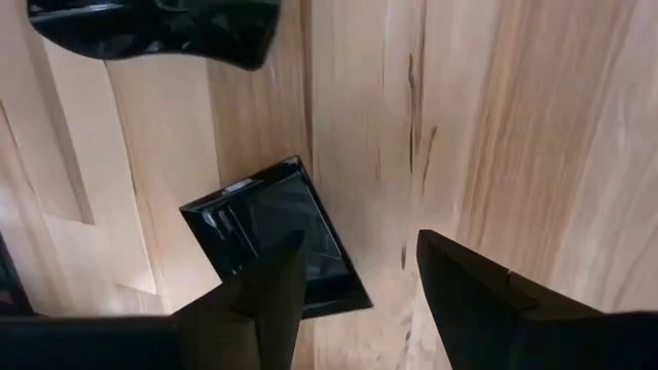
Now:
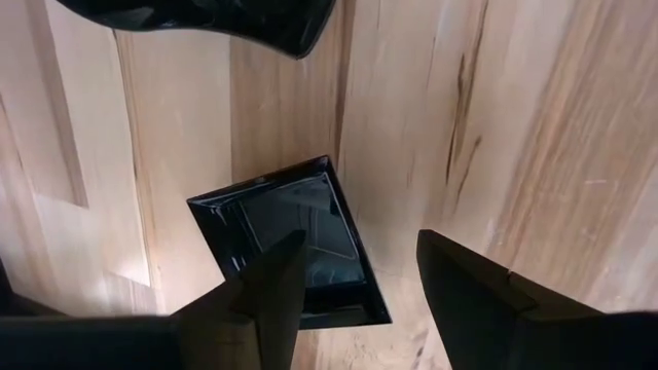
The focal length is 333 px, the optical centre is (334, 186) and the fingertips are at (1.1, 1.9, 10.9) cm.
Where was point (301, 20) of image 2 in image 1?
[261, 35]
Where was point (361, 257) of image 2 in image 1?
[340, 249]
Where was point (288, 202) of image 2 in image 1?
[272, 204]
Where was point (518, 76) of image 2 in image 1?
[461, 70]
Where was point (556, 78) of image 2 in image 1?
[495, 69]
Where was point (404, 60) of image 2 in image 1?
[360, 63]
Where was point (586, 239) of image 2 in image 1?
[543, 215]
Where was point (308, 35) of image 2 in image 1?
[262, 50]
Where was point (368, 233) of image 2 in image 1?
[346, 227]
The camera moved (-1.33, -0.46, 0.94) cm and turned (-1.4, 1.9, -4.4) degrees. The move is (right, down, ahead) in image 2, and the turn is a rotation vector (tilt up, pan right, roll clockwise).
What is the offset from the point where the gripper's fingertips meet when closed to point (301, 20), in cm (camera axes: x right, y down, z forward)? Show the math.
Match in image 1: (261, 35)
Lens distortion: small
Corrected for the turn = (261, 35) rotated by (1.4, -1.9, 4.4) degrees = (261, 18)
Disparity in x = 261 - 301 = -40 px
Pixels from centre = 261 - 334 = -73 px
Depth = (focal length * move right - pixels from centre * move ahead) / disparity = (333 * (-1.33) - (-73) * 0.94) / (-40) = (-442.89 - (-68.62)) / (-40) = -374.27 / (-40) = 9.4 cm
Right of the camera = (x - centre x) * depth / focal length = (301 - 334) * 9.4 / 333 = -0.9 cm
Down from the camera = (y - centre y) * depth / focal length = (20 - 186) * 9.4 / 333 = -4.7 cm
Offset = (right, down, depth) - fingertips = (-0.9, -4.7, 9.4) - (1.1, 1.9, 10.9) = (-2.0, -6.6, -1.5) cm
Between the fingers? no
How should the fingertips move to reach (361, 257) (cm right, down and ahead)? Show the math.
Match in image 1: (340, 249)
Lens distortion: small
Corrected for the turn = (340, 249) rotated by (1.4, -1.9, 4.4) degrees = (324, 240)
Disparity in x = 324 - 361 = -37 px
Pixels from centre = 324 - 334 = -10 px
Depth = (focal length * move right - pixels from centre * move ahead) / disparity = (333 * (-1.33) - (-10) * 0.94) / (-37) = (-442.89 - (-9.4)) / (-37) = -433.49 / (-37) = 11.7 cm
Right of the camera = (x - centre x) * depth / focal length = (361 - 334) * 11.7 / 333 = 0.9 cm
Down from the camera = (y - centre y) * depth / focal length = (257 - 186) * 11.7 / 333 = 2.5 cm
Offset = (right, down, depth) - fingertips = (0.9, 2.5, 11.7) - (1.1, 1.9, 10.9) = (-0.2, 0.6, 0.8) cm
Between the fingers? maybe
